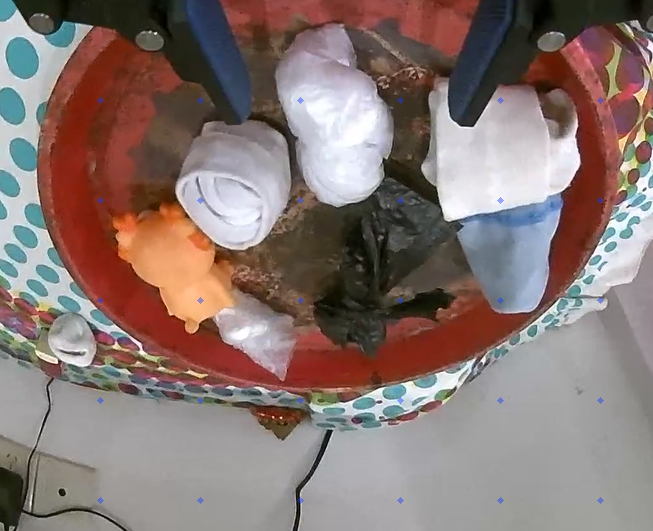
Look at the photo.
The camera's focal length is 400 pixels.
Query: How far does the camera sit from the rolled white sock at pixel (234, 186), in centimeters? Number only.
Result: 15.5
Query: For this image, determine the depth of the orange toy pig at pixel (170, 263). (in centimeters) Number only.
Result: 19.6
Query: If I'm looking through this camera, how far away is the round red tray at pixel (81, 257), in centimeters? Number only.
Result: 20.5
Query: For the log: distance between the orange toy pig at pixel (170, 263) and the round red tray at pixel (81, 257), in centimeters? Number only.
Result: 6.7
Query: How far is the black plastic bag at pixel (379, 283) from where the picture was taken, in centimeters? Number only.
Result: 22.2
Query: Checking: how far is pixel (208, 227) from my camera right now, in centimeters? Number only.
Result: 17.1
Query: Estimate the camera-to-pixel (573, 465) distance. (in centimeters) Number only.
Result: 46.9
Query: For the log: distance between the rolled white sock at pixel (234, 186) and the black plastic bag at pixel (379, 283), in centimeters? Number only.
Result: 10.4
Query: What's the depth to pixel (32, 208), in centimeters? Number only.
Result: 21.3
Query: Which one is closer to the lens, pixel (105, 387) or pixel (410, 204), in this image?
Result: pixel (410, 204)
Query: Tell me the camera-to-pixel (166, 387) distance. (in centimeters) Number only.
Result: 42.7
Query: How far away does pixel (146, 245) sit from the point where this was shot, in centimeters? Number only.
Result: 19.1
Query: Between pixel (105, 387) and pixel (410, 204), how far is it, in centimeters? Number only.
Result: 45.2
